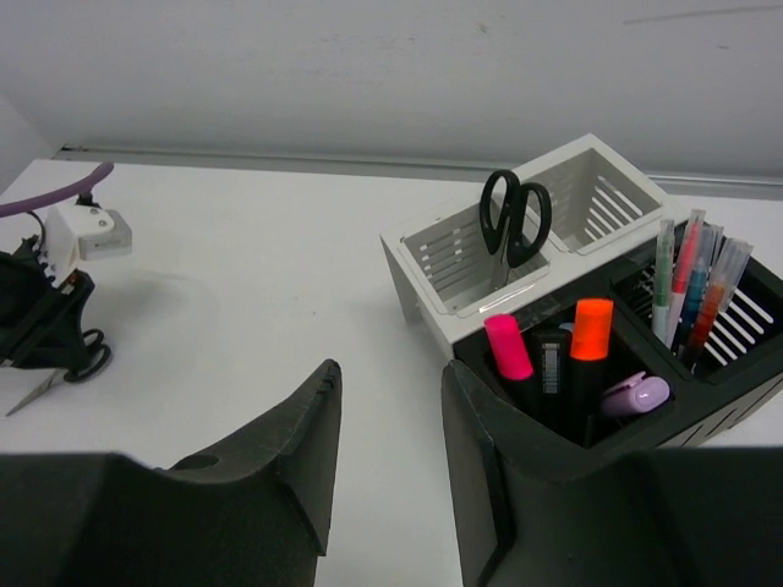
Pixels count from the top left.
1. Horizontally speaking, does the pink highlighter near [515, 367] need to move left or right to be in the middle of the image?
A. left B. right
A. left
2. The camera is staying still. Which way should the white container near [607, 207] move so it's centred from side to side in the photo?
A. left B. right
A. left
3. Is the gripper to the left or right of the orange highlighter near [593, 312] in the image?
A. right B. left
B. left
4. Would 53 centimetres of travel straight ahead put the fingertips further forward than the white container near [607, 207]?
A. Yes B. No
A. Yes
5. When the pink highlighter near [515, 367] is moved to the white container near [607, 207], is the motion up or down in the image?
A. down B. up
B. up
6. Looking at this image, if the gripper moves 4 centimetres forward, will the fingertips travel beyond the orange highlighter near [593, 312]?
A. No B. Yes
A. No
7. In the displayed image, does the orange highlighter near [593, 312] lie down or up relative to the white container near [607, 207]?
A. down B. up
A. down
